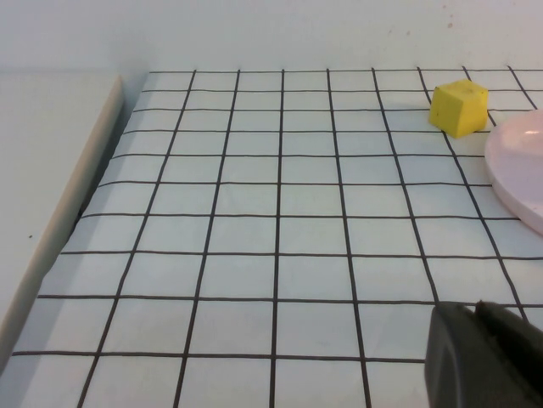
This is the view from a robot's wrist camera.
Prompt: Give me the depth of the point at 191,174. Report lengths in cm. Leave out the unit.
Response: 49.0

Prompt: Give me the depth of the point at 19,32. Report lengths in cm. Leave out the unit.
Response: 61.4

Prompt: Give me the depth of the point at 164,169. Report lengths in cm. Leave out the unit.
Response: 49.6

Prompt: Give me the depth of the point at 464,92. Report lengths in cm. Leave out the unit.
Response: 52.0

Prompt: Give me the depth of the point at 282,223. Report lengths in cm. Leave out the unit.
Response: 43.7

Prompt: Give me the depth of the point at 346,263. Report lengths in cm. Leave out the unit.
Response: 40.2

